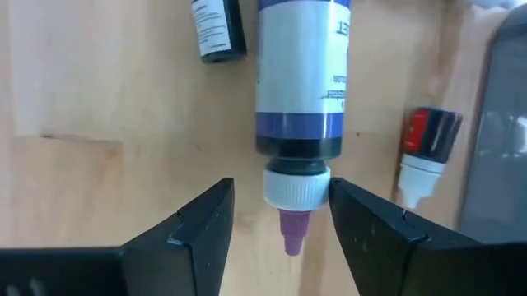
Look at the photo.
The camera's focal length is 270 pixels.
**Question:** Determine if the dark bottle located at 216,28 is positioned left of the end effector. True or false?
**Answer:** True

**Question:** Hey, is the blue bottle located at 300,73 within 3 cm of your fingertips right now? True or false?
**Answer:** False

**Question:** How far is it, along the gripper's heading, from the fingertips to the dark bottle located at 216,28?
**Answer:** That'd be 2.4 cm.

